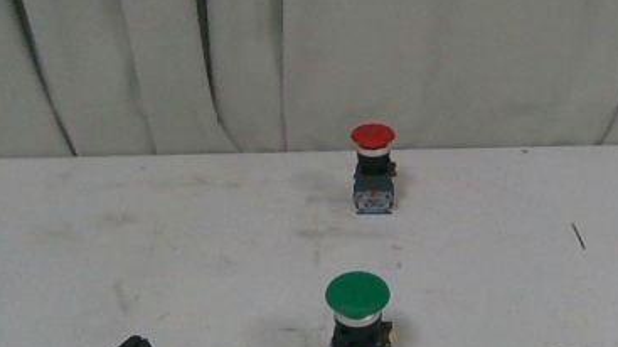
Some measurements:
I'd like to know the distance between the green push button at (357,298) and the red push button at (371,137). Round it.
~21 cm.
